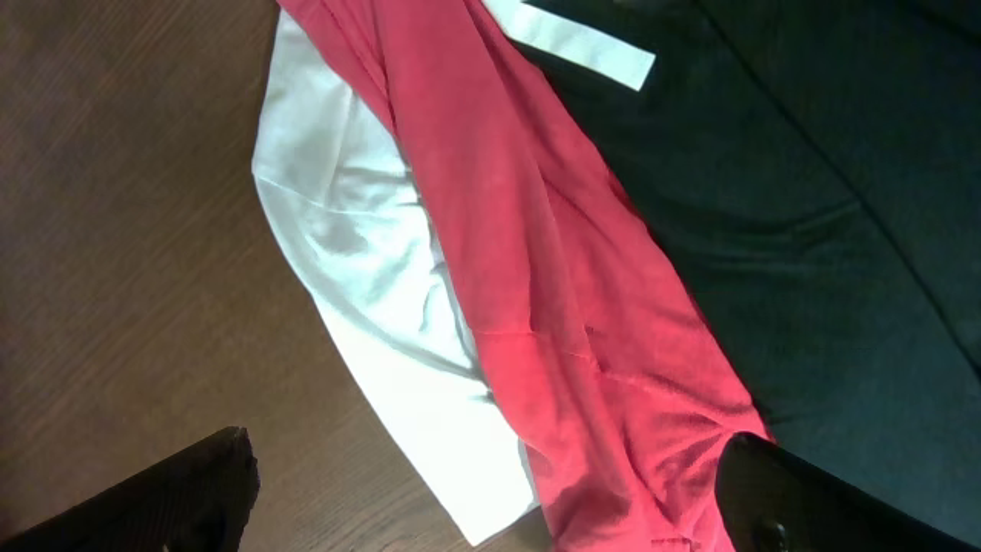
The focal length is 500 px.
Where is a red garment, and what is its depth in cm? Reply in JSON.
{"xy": [621, 396], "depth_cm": 22.6}
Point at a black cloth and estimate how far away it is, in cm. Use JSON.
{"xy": [788, 146], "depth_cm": 19.8}
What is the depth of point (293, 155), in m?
0.231
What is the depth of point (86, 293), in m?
0.267
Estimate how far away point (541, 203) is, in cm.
21.2
